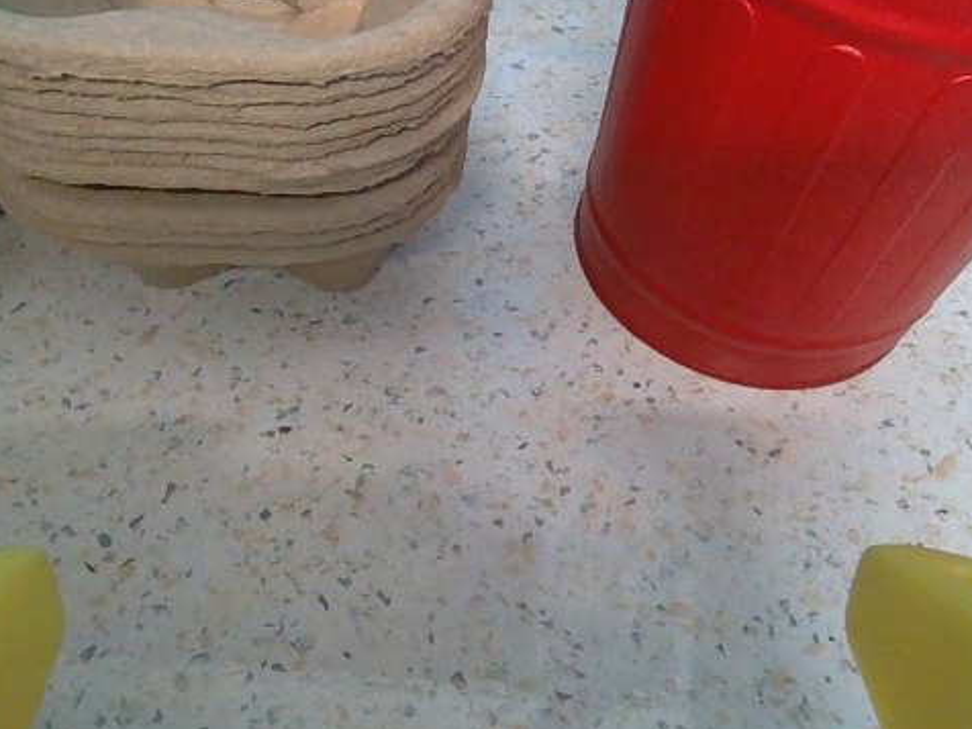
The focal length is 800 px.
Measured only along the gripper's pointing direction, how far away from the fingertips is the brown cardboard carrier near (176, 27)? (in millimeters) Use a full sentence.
The brown cardboard carrier near (176, 27) lies ahead of the gripper tips, along the gripper axis, by 60 mm.
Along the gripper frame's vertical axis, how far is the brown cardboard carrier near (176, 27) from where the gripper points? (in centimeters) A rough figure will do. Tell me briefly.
It's 5 cm up in the gripper's frame.
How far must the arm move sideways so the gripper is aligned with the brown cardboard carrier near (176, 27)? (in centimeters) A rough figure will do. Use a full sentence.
I need to move sideways to line up with the brown cardboard carrier near (176, 27), and the move is 4 cm left.
